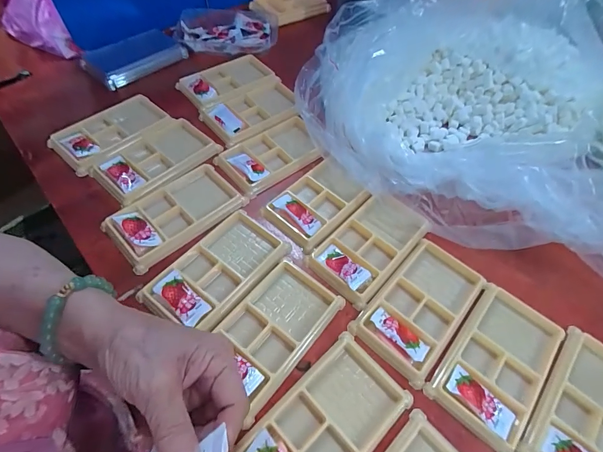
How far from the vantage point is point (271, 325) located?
30.3 cm

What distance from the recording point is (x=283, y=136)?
473 millimetres

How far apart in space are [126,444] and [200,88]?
452 mm

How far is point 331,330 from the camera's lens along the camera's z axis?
313mm

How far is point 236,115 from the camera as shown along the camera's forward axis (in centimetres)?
46.6

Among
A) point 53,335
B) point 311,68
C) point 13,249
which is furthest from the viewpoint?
point 311,68

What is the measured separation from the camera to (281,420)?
265 millimetres

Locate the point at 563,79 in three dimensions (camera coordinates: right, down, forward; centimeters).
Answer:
(37.4, -20.9, 46.5)

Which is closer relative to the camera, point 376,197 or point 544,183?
point 544,183

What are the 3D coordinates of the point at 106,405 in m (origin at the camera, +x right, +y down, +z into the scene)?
(-0.195, 0.180, 0.340)

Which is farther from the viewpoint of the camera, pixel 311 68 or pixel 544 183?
pixel 311 68

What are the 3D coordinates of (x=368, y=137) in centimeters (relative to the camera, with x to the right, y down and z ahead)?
(8.3, -10.7, 40.6)

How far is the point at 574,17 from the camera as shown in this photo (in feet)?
1.540

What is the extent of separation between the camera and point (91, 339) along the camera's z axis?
0.216 metres

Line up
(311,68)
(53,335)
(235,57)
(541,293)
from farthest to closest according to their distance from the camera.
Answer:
1. (235,57)
2. (311,68)
3. (541,293)
4. (53,335)

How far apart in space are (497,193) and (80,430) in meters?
0.474

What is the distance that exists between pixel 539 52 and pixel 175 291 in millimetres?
559

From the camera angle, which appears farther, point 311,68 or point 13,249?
point 311,68

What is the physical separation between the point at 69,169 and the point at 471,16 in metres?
0.600

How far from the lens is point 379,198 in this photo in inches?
15.27

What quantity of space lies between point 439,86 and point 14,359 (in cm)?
57.6

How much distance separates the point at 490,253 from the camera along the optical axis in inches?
14.19

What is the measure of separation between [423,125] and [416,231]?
18.7 cm
